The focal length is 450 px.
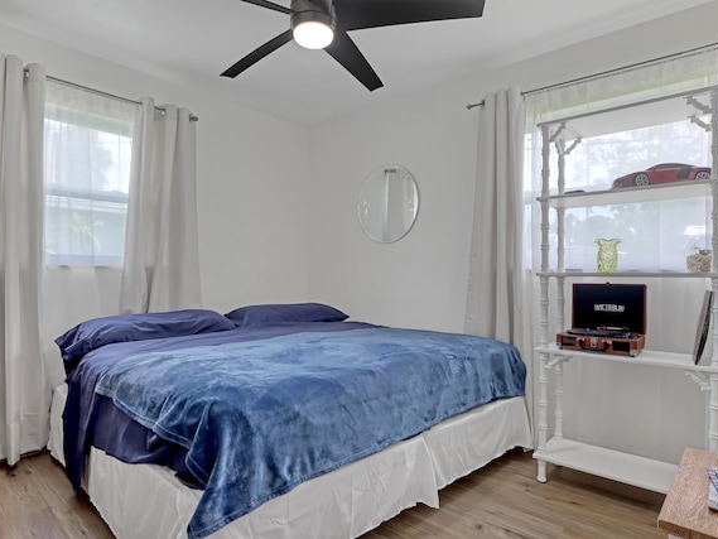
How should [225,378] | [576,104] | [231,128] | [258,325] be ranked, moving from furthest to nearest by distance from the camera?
1. [231,128]
2. [258,325]
3. [576,104]
4. [225,378]

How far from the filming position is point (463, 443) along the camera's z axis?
222cm

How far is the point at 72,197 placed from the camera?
2.89 metres

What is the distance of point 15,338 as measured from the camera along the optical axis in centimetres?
254

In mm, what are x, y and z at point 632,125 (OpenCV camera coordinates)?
(1489, -782, 2429)

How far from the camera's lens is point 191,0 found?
7.85 feet

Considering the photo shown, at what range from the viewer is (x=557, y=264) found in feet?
8.85

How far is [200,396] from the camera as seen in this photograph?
1450mm

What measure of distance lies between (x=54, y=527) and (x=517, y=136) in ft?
10.1

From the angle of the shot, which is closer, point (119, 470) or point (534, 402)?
point (119, 470)

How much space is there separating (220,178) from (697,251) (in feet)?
10.7

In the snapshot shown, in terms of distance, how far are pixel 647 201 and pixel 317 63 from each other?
2.23 meters

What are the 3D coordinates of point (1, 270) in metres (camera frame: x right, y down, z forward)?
(-1.95, 0.01, 2.54)

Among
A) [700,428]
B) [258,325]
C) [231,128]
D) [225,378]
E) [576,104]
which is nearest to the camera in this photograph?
[225,378]

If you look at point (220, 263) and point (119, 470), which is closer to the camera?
point (119, 470)

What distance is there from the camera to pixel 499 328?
2.82m

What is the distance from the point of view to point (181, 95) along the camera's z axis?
11.4 feet

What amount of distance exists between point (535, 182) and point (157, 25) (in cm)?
245

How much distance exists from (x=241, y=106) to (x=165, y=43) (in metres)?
1.01

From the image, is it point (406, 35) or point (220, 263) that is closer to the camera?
point (406, 35)

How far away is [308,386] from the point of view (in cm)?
161

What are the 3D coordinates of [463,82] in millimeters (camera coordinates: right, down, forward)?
(757, -1347, 3258)

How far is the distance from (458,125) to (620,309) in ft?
5.60
